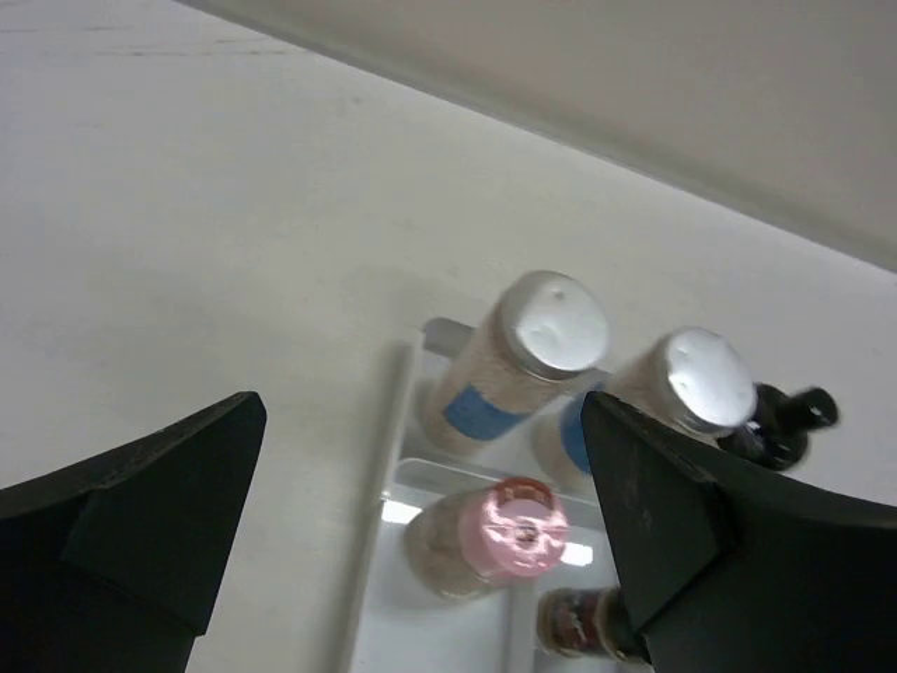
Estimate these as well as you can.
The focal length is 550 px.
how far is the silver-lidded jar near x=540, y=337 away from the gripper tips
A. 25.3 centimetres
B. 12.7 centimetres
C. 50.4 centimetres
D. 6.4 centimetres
B
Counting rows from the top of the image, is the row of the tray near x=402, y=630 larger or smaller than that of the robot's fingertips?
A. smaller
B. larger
B
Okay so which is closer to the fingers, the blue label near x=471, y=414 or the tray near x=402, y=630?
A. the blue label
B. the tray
A
